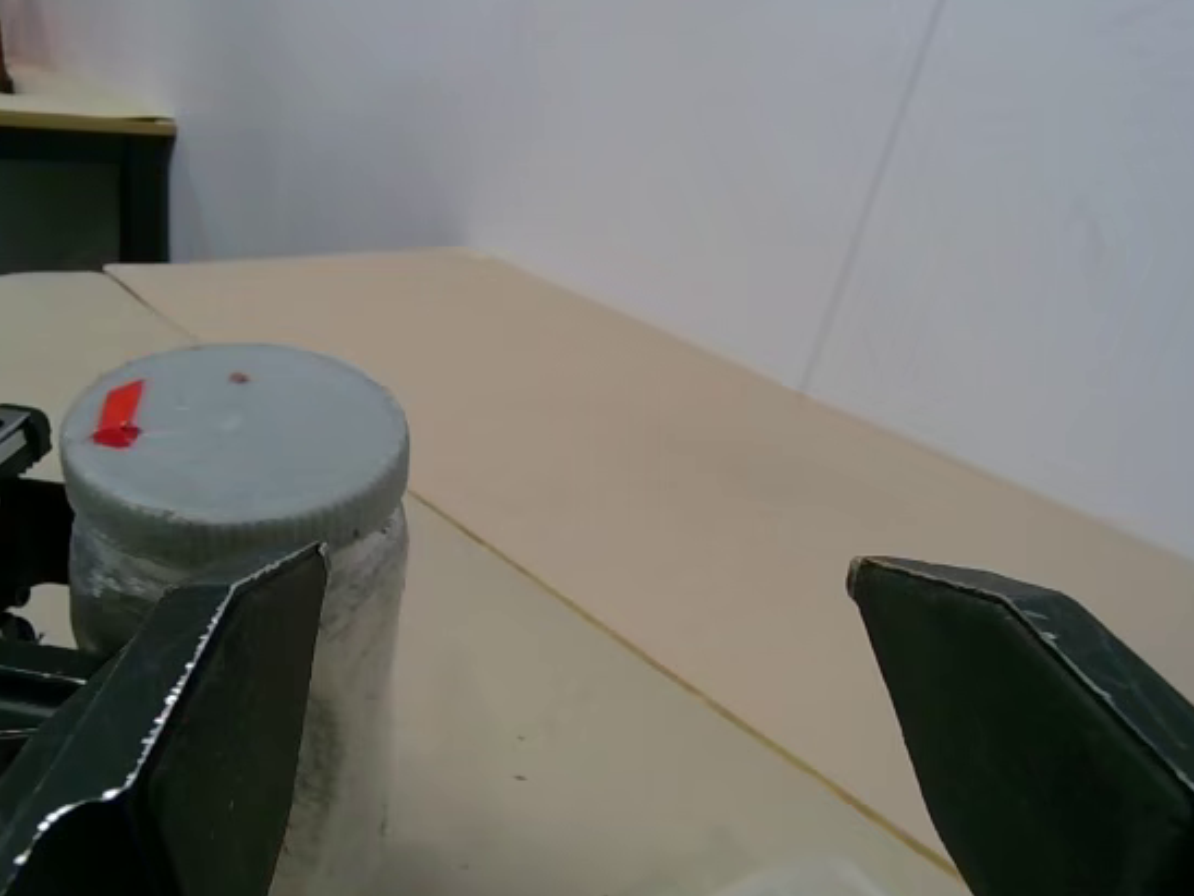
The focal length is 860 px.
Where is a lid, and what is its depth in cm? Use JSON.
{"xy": [205, 452], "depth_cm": 13.0}
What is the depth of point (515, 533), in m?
0.43
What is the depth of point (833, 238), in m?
0.71
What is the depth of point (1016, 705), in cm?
7.2
